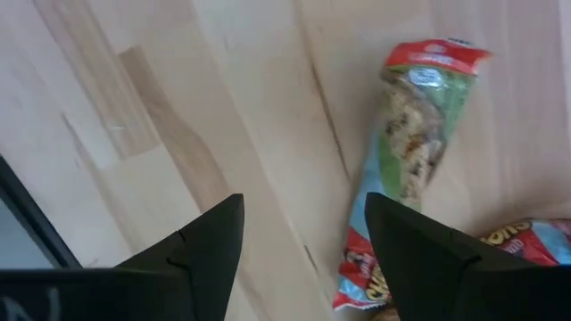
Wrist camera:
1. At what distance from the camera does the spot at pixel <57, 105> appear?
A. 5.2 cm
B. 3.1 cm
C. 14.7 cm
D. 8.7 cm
C
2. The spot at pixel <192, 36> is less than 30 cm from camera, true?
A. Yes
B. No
A
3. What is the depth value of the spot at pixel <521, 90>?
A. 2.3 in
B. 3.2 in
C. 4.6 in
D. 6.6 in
C
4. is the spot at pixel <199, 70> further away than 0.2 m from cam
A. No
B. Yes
A
